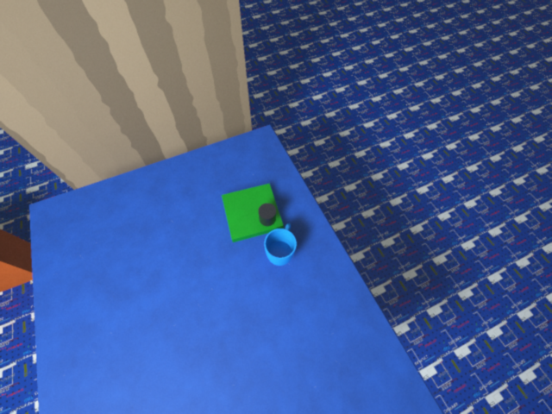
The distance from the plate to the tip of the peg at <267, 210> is 4.3 cm.
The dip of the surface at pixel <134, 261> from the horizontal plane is 0°.
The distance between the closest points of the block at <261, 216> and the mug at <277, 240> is 1.2 cm.
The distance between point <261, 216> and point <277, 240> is 7.7 cm.
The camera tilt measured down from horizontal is 62°.
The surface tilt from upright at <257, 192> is 90°.
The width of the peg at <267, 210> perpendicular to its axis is 4.4 cm.
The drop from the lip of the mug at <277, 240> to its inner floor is 6.3 cm.
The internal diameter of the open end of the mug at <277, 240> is 6.9 cm.
